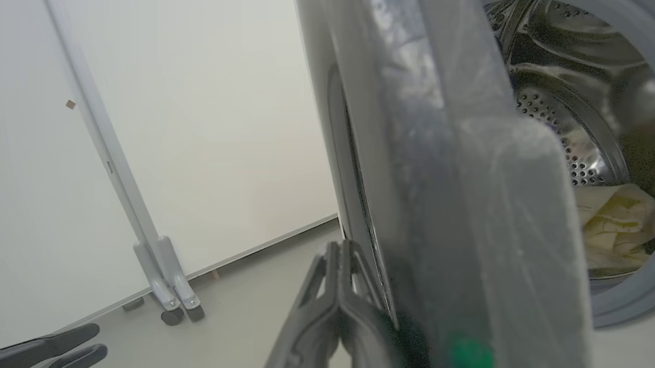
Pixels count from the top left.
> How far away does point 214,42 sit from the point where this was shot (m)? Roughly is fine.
Roughly 1.13 m
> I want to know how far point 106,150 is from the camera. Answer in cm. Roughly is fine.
Roughly 100 cm
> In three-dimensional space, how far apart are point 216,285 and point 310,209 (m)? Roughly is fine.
Roughly 0.45 m
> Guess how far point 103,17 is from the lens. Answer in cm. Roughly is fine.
Roughly 96 cm
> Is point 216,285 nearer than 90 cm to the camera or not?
No
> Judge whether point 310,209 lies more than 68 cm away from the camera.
Yes
